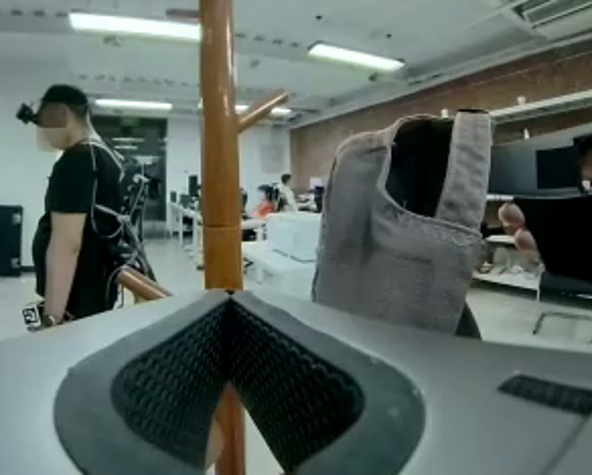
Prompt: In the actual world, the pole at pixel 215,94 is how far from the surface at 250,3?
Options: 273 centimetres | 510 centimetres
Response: 273 centimetres

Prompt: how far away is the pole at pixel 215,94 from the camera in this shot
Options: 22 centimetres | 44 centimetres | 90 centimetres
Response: 22 centimetres

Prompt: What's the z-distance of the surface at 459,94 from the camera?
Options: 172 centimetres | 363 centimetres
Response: 363 centimetres

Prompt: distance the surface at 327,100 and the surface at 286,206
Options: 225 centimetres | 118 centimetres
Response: 225 centimetres

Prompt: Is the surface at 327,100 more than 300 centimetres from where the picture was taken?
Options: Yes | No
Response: Yes

